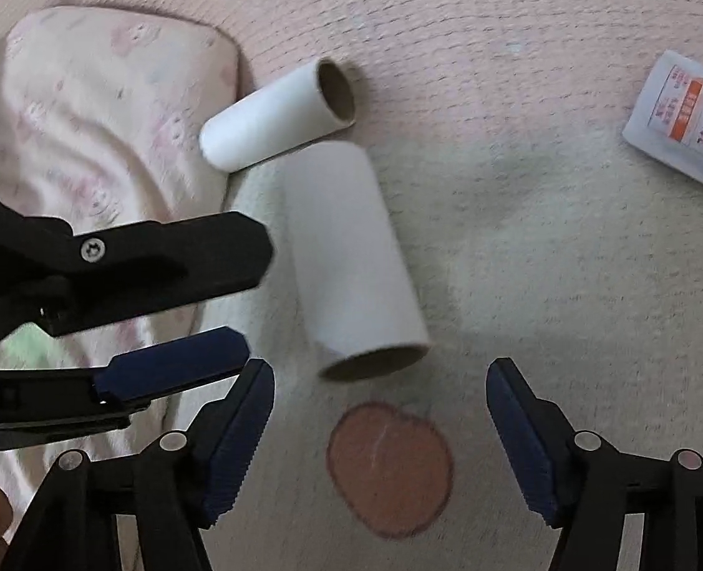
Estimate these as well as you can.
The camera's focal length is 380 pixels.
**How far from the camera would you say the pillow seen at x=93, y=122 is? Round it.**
Roughly 0.21 metres from the viewpoint.

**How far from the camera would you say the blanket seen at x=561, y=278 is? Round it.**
Roughly 0.13 metres from the viewpoint.

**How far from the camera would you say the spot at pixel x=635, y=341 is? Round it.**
Roughly 0.11 metres from the viewpoint.

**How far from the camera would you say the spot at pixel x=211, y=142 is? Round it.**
Roughly 0.22 metres from the viewpoint.

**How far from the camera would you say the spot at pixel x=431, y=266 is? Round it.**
Roughly 0.16 metres from the viewpoint.

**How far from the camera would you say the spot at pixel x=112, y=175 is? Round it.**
Roughly 0.21 metres from the viewpoint.

